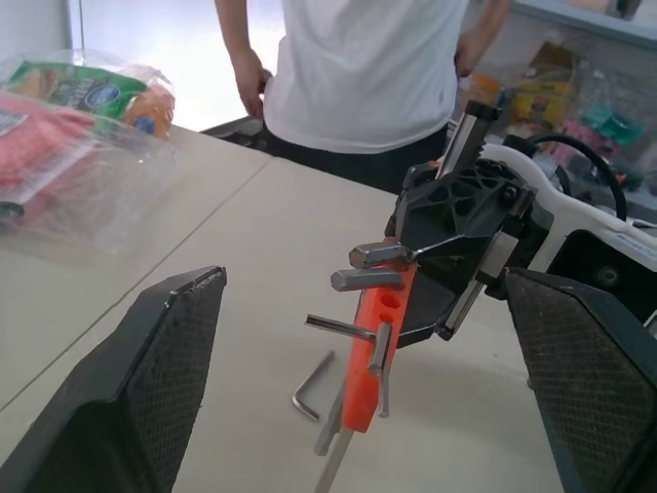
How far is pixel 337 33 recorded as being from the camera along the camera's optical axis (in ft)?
2.219

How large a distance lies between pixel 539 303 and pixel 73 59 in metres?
0.766

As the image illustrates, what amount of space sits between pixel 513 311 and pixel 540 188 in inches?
3.66

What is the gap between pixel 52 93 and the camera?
0.571 metres

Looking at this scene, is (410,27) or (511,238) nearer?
(511,238)

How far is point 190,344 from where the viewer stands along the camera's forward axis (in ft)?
0.255

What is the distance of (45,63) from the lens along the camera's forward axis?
61.4 centimetres

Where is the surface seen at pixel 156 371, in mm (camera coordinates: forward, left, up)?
(65, 27, -19)

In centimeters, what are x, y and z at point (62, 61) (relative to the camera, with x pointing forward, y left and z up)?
(62.1, 40.8, 29.3)

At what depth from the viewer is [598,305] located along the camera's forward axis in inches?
2.81

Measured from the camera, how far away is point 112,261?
1.286 feet

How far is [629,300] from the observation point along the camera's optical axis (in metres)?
0.155

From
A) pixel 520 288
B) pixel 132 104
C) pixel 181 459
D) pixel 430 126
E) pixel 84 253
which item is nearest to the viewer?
pixel 181 459

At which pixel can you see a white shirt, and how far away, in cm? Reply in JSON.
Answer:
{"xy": [359, 62], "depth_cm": 68.8}

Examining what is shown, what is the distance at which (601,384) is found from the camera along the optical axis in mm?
67

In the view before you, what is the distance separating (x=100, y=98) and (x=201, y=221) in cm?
27.4

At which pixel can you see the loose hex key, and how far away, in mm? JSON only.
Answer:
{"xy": [299, 397], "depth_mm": 310}

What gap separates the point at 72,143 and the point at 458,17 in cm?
63.9

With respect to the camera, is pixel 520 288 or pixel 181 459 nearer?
pixel 181 459
